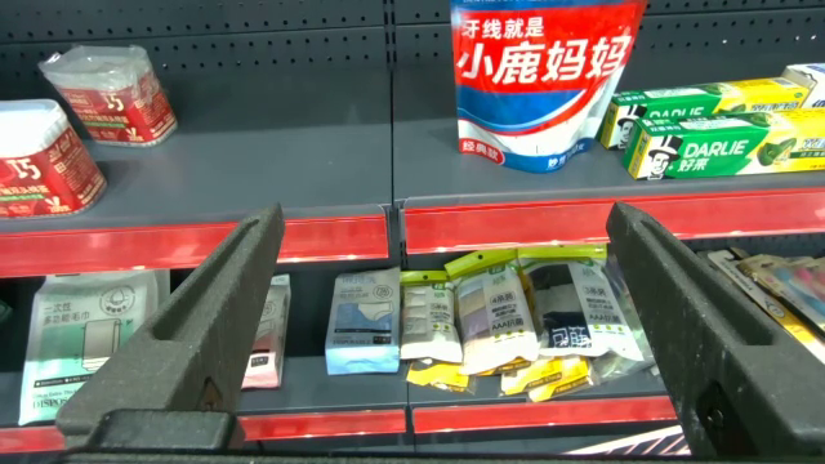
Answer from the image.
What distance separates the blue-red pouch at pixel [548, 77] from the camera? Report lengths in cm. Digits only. 34.0
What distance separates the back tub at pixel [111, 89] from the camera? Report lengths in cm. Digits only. 40.9
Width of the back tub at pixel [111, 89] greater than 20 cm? No
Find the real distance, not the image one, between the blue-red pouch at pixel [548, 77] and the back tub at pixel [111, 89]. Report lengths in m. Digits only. 0.397
